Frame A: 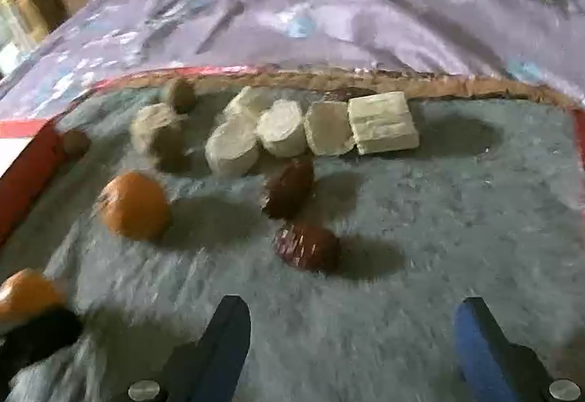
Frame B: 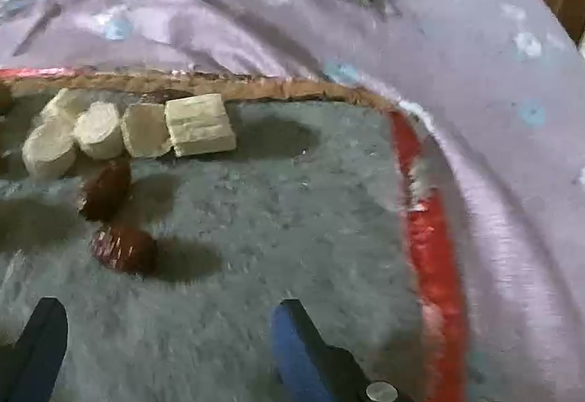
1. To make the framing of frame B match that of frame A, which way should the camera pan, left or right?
left
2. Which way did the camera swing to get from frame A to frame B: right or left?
right
